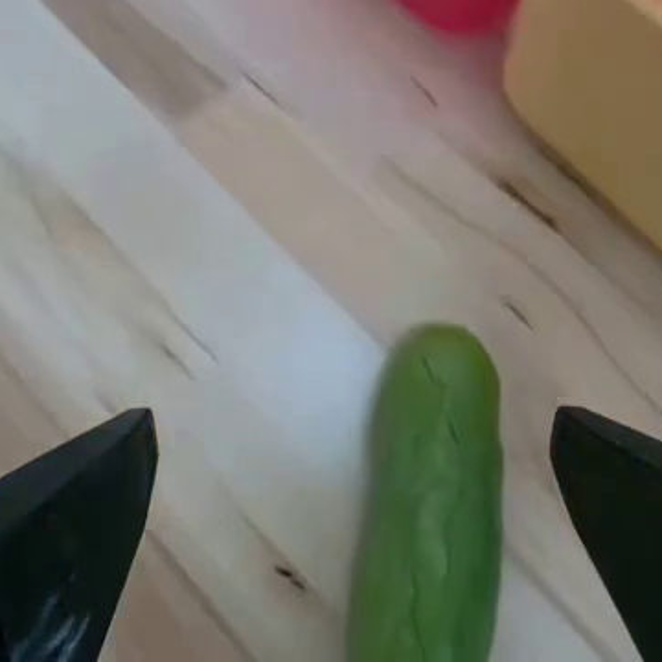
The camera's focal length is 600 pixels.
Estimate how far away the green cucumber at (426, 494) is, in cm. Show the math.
Real span ~ 3.5 cm
Endpoints: (369, 489), (501, 502)
Span in pixels = sqrt((501 - 369)**2 + (502 - 489)**2) = 133 px
Distance from the camera = focal length * real span / span in pixels = 600 * 3.5 / 133 = 15.8 cm
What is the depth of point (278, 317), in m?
0.209
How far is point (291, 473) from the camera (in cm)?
19.5
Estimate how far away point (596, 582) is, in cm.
18.8
